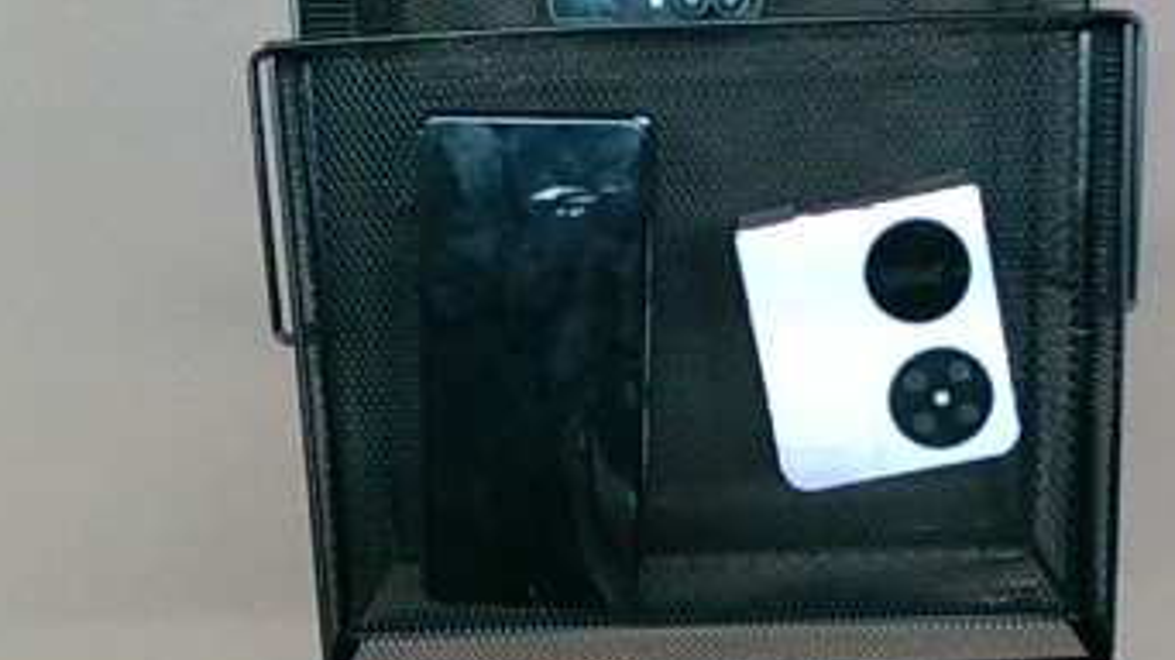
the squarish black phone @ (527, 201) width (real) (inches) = 2.7
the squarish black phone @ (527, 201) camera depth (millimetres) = 401
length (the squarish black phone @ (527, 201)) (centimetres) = 15.3
